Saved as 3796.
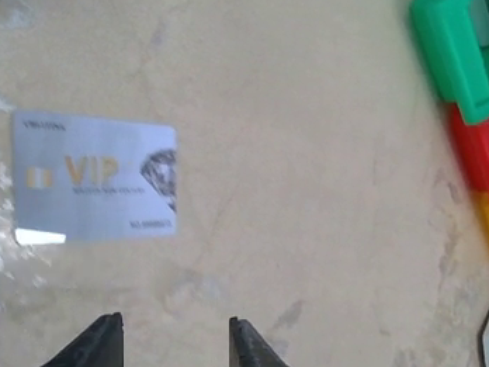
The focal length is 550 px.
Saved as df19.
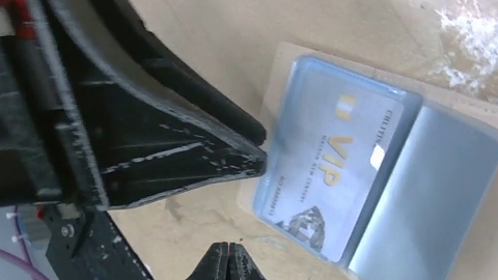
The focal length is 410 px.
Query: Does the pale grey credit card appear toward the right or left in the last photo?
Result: right
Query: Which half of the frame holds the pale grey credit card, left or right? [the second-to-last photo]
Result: left
